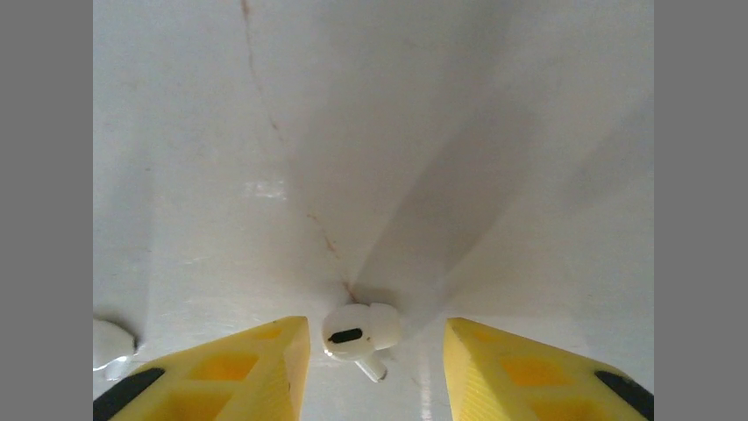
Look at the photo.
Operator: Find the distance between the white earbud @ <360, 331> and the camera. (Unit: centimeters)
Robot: It's 8.8 cm away.
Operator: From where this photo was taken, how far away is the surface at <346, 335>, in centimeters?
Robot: Roughly 8.8 cm from the viewpoint.
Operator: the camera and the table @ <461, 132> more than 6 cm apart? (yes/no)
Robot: Yes.
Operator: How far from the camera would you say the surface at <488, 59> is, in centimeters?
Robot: About 6.4 cm.
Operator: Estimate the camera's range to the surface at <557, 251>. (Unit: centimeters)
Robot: The surface at <557, 251> sits about 8.4 cm away.
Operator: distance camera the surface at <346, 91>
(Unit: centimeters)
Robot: The depth is 7.1 cm.
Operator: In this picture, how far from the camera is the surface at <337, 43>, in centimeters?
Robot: Looks like 6.6 cm.
